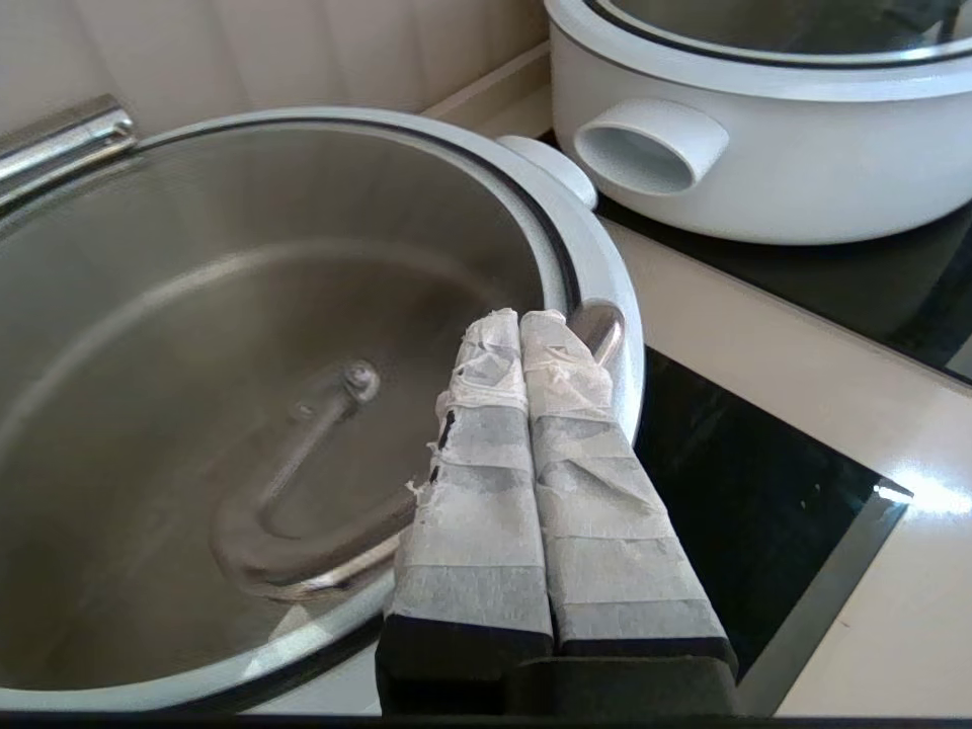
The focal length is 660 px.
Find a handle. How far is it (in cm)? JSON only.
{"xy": [622, 153], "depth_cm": 40.0}
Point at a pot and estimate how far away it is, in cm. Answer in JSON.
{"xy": [793, 123], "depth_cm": 35.2}
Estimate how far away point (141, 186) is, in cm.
34.6
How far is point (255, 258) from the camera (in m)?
0.377
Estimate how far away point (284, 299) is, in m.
0.377
